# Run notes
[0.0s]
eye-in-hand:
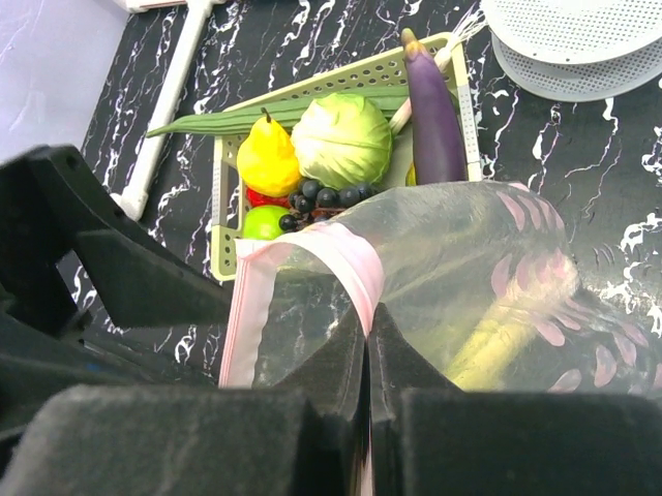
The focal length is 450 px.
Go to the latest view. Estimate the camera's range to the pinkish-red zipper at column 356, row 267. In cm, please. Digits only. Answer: 12.4
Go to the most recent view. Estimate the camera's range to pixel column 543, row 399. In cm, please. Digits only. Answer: 3.3
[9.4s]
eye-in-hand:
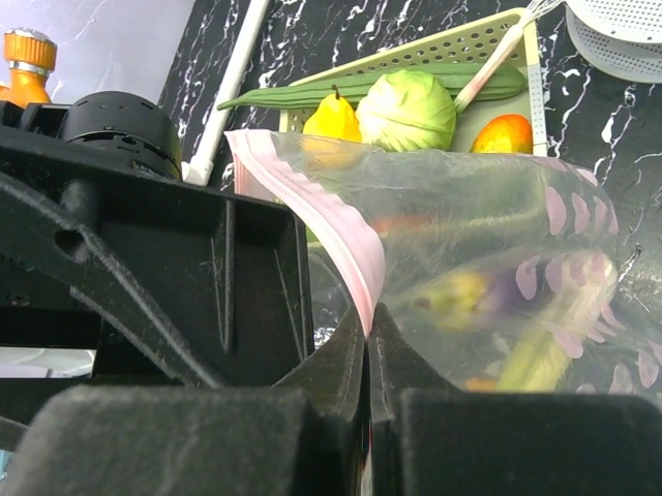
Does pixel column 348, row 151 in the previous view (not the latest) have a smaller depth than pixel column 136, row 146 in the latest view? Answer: No
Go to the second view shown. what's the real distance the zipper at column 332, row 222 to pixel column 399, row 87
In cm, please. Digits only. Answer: 33.0
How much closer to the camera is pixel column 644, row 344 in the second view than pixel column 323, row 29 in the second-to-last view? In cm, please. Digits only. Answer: 26.4
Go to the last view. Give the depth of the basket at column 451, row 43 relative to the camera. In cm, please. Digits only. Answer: 45.5
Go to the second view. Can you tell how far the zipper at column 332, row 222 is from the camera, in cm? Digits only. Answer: 12.7
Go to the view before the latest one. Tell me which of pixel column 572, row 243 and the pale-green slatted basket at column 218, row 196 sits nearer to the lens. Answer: pixel column 572, row 243
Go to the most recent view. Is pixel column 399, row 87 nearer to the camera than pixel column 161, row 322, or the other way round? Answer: pixel column 161, row 322
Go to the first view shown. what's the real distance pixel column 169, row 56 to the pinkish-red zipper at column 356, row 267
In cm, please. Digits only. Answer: 76.8
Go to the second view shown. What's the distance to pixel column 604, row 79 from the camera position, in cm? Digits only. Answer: 42.8
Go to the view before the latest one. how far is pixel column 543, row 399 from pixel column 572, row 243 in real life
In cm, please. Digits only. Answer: 42.7
